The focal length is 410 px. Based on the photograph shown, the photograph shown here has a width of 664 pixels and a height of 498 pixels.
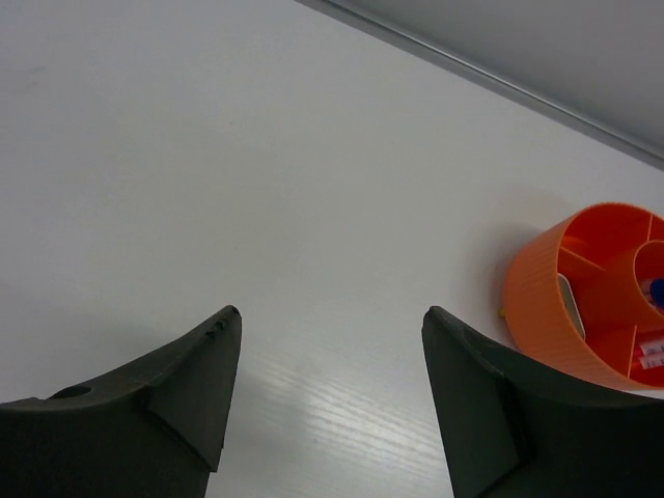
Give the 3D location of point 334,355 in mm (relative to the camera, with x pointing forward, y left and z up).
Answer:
(340, 2, -86)

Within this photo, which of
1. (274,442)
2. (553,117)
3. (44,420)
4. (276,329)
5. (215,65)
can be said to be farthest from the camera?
(553,117)

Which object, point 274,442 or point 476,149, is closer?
point 274,442

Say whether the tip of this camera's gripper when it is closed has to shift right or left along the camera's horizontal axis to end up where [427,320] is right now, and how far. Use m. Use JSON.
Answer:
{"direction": "right", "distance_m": 0.034}

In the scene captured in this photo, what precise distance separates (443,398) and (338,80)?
0.39m

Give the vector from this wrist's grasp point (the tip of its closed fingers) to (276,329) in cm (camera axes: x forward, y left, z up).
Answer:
(19.0, 4.8, -4.1)

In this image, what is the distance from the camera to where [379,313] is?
36.1 cm

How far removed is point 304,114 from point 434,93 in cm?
15.5

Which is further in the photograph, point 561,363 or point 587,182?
point 587,182

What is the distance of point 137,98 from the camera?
0.38 meters

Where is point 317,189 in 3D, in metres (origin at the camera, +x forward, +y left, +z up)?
(0.389, 0.018, 0.060)

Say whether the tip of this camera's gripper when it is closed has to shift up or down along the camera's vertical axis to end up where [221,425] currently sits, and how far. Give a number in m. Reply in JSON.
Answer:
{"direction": "down", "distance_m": 0.029}

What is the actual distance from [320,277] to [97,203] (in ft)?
0.65

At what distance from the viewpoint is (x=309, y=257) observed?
0.36 meters

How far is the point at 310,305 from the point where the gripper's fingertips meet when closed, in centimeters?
20.5

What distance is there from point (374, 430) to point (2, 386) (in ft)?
0.90

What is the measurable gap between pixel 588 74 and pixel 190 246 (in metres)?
0.50

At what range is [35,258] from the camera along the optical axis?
319mm

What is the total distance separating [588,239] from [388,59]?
0.28m

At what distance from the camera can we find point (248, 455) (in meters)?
0.30

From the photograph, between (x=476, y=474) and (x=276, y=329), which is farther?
(x=276, y=329)

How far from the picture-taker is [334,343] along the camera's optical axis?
13.54 inches

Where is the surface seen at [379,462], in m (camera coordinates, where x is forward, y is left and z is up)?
(0.320, -0.033, -0.166)

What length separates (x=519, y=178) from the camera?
0.44 metres

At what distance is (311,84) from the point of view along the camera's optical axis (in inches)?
16.92

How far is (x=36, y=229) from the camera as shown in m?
0.33

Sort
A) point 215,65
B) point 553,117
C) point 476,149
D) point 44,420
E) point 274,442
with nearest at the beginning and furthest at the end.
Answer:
point 44,420
point 274,442
point 215,65
point 476,149
point 553,117
